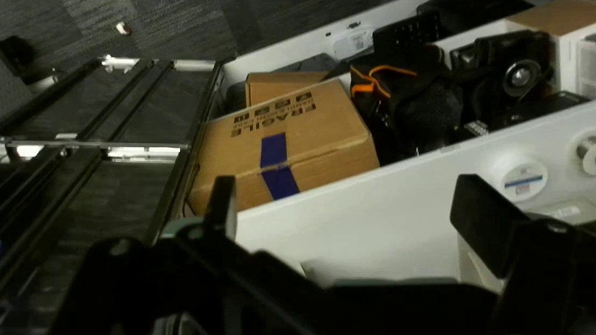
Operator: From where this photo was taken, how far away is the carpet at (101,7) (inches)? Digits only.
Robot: 54.7
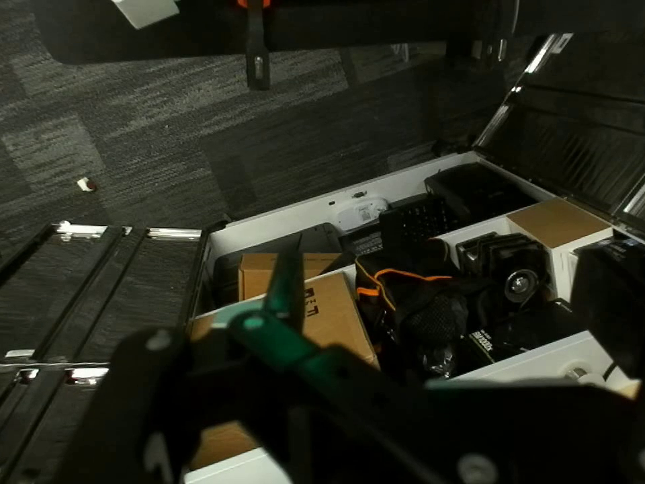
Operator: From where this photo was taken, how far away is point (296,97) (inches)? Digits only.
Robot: 59.9
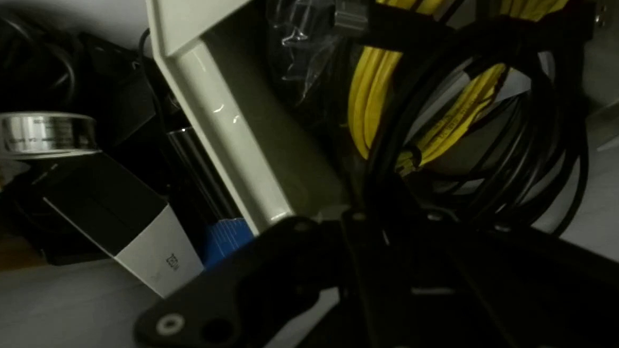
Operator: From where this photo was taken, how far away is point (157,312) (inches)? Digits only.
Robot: 3.3
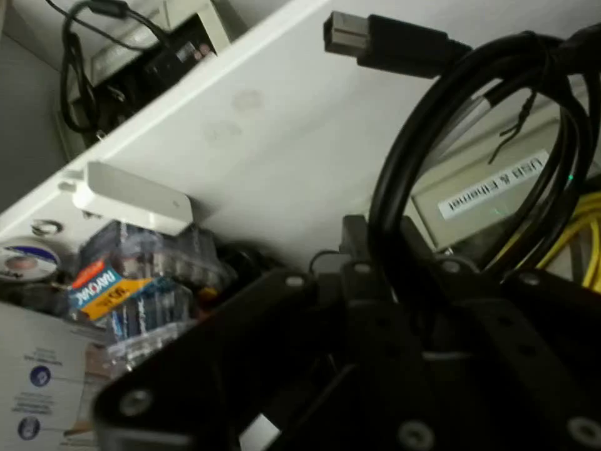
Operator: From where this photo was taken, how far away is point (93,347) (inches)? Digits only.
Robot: 13.3
